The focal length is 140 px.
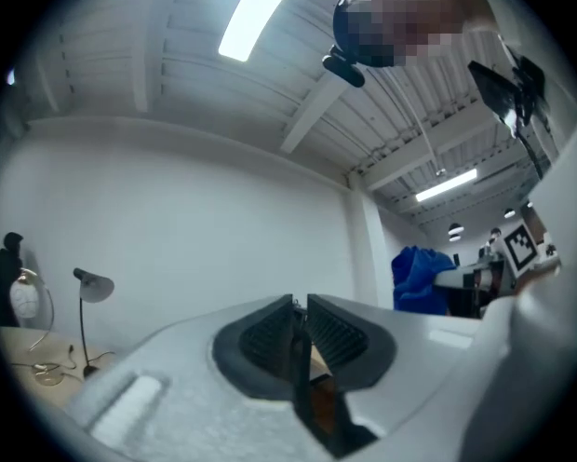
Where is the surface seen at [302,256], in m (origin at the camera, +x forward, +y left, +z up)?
(1.297, -0.135, -0.241)

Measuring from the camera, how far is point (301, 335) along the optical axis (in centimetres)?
51.2

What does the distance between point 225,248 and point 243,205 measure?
38.9 cm

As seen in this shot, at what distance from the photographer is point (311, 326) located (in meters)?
0.102

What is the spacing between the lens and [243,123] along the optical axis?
4.318 ft

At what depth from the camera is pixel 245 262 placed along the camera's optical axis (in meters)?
1.027

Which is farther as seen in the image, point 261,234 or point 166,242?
point 261,234

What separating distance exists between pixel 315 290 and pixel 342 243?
0.682 m

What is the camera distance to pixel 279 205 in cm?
132.6

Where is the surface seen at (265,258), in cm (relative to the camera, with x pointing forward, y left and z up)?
(111.8, 18.4, -22.3)

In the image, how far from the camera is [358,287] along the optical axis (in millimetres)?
1555

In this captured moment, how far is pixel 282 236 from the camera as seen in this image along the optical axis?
1251mm

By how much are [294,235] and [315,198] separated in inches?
22.57

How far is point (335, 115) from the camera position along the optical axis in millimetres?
1250

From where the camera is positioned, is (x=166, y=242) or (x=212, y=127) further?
(x=212, y=127)

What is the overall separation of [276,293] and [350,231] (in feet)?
4.078

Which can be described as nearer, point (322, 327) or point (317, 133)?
point (322, 327)
